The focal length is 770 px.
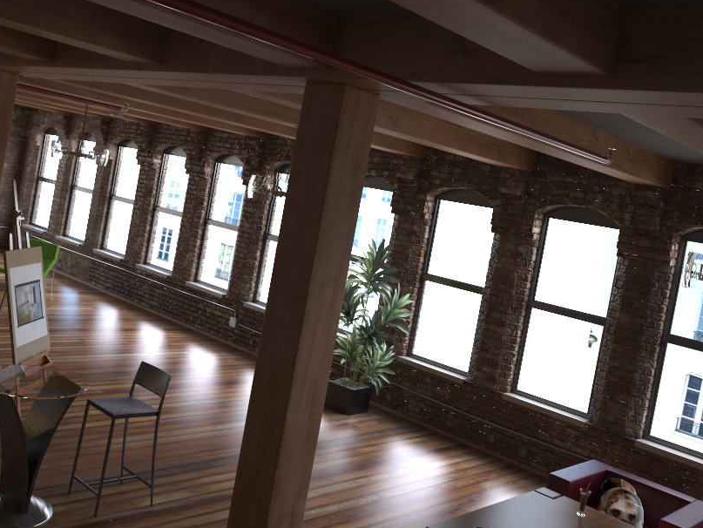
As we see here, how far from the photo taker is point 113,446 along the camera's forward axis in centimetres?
680

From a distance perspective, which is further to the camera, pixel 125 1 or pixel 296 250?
pixel 296 250

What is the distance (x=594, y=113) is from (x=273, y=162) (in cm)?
643

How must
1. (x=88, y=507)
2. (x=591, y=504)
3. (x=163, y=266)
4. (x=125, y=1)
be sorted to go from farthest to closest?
1. (x=163, y=266)
2. (x=591, y=504)
3. (x=88, y=507)
4. (x=125, y=1)

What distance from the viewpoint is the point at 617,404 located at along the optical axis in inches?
307

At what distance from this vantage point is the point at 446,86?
136 inches

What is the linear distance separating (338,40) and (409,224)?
585 cm

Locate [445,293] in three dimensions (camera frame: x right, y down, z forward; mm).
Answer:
(1130, 346, 9379)

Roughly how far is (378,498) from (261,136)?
20.0 ft

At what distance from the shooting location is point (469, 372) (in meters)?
8.98

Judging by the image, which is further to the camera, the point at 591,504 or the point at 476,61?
the point at 591,504

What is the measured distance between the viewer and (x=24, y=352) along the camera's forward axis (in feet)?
21.5

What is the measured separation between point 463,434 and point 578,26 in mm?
6921

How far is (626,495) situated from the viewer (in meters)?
6.19

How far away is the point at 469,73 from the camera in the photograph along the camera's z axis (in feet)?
10.7

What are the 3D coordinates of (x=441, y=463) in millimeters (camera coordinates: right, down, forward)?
(908, 2023, 8036)

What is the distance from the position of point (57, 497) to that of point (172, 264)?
7.56m

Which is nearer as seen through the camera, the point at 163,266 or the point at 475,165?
the point at 475,165

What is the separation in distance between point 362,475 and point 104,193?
9.09m

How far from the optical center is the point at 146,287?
516 inches

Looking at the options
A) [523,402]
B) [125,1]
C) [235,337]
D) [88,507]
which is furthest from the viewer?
[235,337]

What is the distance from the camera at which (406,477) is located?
744 centimetres

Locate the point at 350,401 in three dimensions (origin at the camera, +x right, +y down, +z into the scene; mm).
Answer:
(-14, 1585, 9090)
